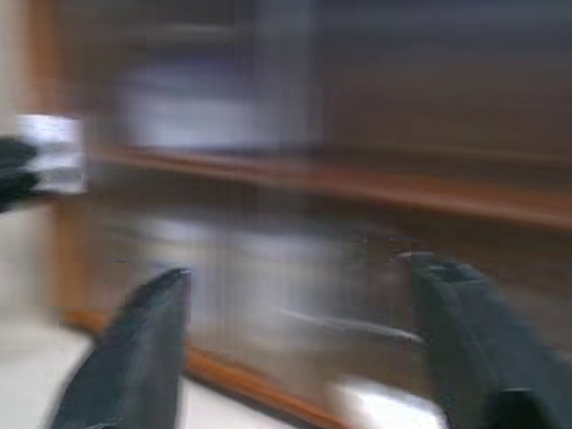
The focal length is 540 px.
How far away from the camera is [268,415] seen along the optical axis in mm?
346

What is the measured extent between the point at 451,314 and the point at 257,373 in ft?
0.88

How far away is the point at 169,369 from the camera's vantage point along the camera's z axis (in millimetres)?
92

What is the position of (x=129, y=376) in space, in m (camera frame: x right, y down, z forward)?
(-0.022, 0.023, 0.073)

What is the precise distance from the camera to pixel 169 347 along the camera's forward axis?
9.3 centimetres

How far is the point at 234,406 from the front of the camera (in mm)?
349

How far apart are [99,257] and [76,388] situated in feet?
1.07

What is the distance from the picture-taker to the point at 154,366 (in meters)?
0.08

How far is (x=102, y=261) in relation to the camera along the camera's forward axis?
37.9cm

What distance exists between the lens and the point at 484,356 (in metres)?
0.07

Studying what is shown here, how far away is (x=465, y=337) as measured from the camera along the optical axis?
0.260ft

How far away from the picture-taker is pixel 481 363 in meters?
0.07

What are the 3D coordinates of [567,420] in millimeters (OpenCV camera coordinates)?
(36, 26, 70)

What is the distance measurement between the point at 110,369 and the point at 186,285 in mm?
39

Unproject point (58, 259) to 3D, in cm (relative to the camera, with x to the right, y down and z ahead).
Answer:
(-17.3, 3.4, 39.2)
